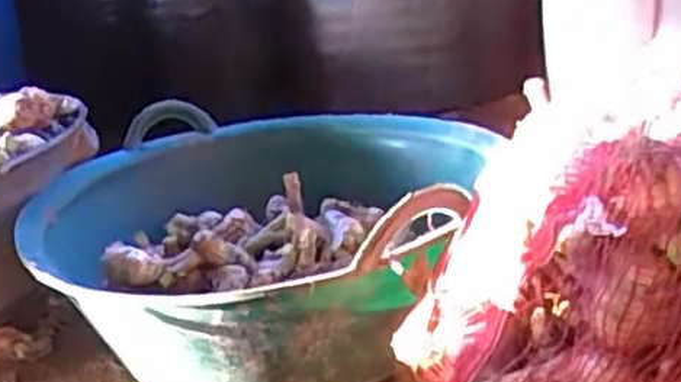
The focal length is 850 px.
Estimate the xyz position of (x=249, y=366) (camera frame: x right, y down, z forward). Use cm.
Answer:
(-8.2, 15.8, 75.5)

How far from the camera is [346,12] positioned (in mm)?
1787

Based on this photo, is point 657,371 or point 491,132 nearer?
point 657,371

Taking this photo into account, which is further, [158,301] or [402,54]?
[402,54]

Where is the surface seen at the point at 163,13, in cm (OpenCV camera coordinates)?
(-35.8, -35.7, 171.4)

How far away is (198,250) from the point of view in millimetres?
923

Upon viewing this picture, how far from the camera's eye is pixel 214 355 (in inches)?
29.37

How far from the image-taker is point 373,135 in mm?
1143

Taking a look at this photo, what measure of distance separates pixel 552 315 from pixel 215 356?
306 millimetres

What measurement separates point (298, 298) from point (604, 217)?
0.296 m

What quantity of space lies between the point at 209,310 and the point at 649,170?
36.7cm

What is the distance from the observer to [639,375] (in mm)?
526

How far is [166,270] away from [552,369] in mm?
464

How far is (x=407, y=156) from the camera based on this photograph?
1098mm

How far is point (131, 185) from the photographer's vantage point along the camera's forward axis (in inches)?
41.69

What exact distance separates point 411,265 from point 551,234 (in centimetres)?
19.7

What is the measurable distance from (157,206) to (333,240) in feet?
0.768

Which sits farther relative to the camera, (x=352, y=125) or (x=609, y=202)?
(x=352, y=125)

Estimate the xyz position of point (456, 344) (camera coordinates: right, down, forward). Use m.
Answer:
(0.088, 0.117, 0.655)

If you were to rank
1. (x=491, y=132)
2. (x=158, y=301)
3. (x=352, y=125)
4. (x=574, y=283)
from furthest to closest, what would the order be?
(x=352, y=125)
(x=491, y=132)
(x=158, y=301)
(x=574, y=283)

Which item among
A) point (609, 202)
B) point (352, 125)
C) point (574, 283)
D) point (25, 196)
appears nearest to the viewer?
point (609, 202)

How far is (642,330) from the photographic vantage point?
1.664 ft

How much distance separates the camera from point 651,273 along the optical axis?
1.627 ft
